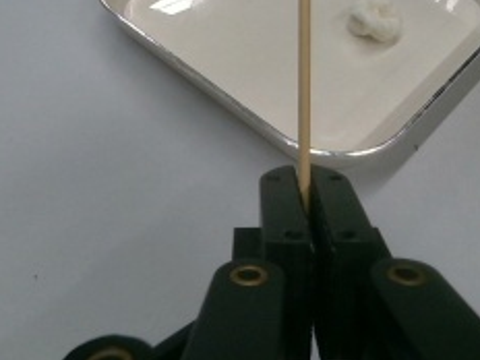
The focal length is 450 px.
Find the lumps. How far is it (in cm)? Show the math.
Position in the image: (375, 17)
Opposite edges: (351, 14), (400, 24)
Size in pixels = sqrt((400 - 351)^2 + (24 - 14)^2) = 50 px
Actual size ≈ 2.2 cm
Depth = focal length * actual size / size in pixels = 450 * 2.2 / 50 = 19.8 cm
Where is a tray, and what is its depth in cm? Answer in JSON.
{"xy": [249, 116], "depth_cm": 15.9}
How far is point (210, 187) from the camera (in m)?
0.163
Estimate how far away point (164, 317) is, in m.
0.138
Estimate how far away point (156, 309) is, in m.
0.139
